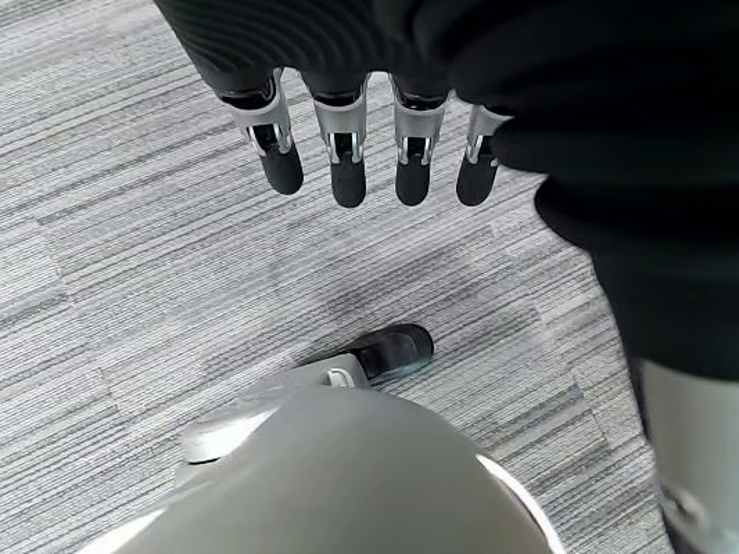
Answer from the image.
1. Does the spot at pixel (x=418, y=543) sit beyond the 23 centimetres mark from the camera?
no
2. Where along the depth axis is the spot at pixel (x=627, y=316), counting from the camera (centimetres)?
7.0 centimetres
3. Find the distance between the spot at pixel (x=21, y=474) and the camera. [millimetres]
495 millimetres
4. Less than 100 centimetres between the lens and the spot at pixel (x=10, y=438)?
yes
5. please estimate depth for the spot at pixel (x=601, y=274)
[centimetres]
7.0 centimetres
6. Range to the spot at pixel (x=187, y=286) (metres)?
0.536 metres
